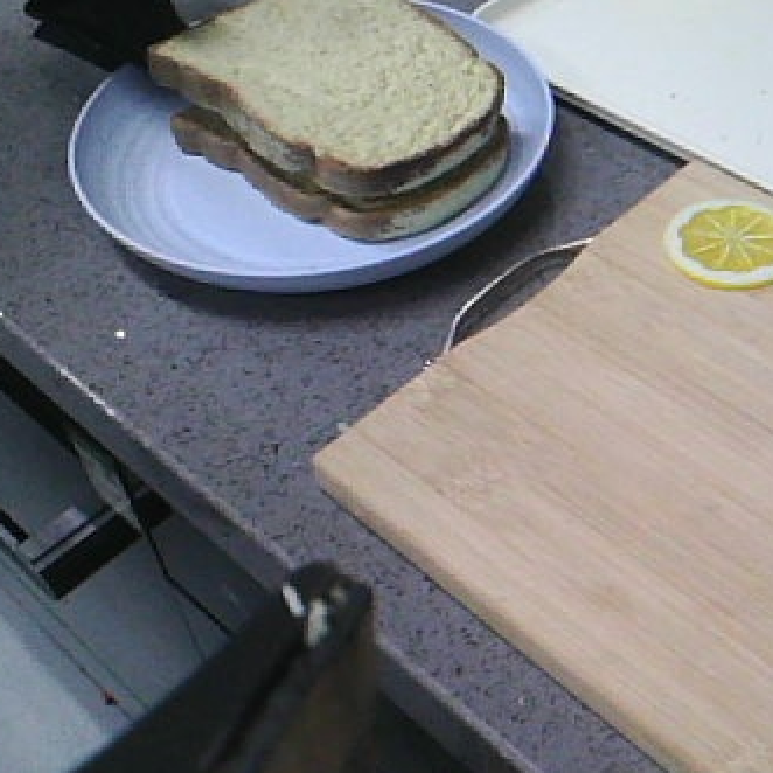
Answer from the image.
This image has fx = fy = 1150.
Question: Which half of the photo should I crop off to remove the part of the cutting board near (613,468), left or right?
Answer: right

Question: Does the cutting board near (613,468) come before or after the image centre in a left-to-right scan?
Answer: after

